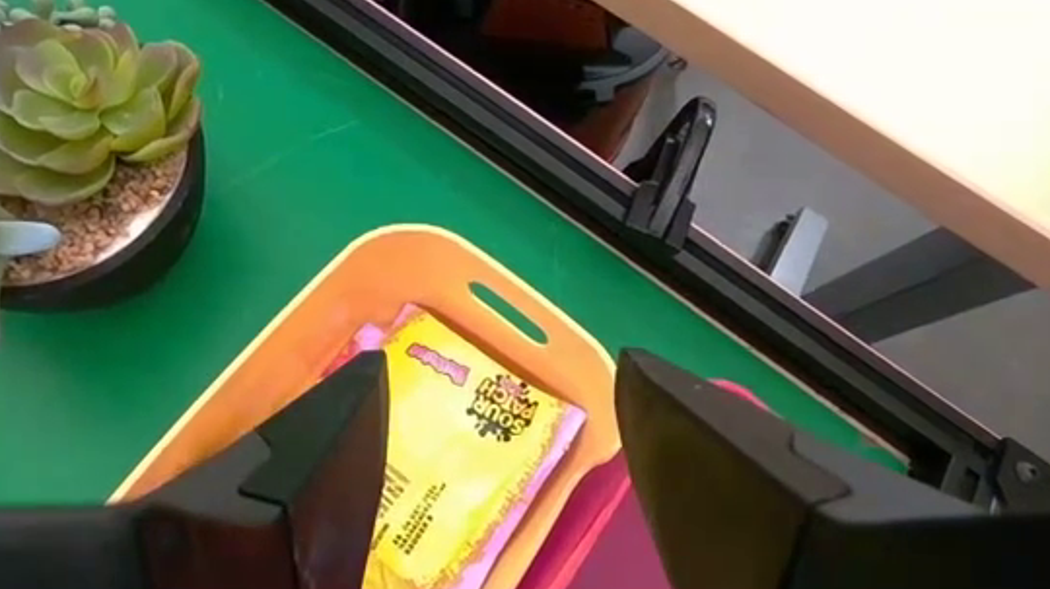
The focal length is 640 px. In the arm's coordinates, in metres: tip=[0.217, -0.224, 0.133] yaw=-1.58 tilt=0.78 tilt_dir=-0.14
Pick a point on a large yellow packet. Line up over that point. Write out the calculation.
Large yellow packet: pixel (483, 430)
Going straight down, the gripper lands at: (432, 479)
Gap right in the image: about 0.018 m
Gap up in the image: about 0.017 m
Image right, in the arm's axes = (cos(yaw), sin(yaw)) = (cos(-1.58), sin(-1.58)) = (-0.009, -1.000)
Image up, in the arm's axes = (-sin(yaw), cos(yaw)) = (1.000, -0.009)
Move = gap right * image right + gap up * image up = 0.018 * (-0.009, -1.000) + 0.017 * (1.000, -0.009) = (0.017, -0.018) m
Goal = tip + move = (0.217, -0.224) + (0.017, -0.018) = (0.234, -0.242) m
Length of the move = sqrt(0.017^2 + (-0.018)^2) = 0.025 m
Lined up to begin with (within 0.02 m)? 0.025 >= 0.02, so no
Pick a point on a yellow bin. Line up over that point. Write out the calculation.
Yellow bin: pixel (409, 265)
Going straight down, the gripper lands at: (432, 479)
Gap right in the image: about -0.011 m
Gap up in the image: about 0.071 m
Image right, in the arm's axes = (cos(yaw), sin(yaw)) = (cos(-1.58), sin(-1.58)) = (-0.009, -1.000)
Image up, in the arm's axes = (-sin(yaw), cos(yaw)) = (1.000, -0.009)
Move = gap right * image right + gap up * image up = -0.011 * (-0.009, -1.000) + 0.071 * (1.000, -0.009) = (0.071, 0.010) m
Goal = tip + move = (0.217, -0.224) + (0.071, 0.010) = (0.288, -0.214) m
Length of the move = sqrt(0.071^2 + 0.010^2) = 0.072 m
Lined up to begin with (within 0.02 m)? 0.072 >= 0.02, so no
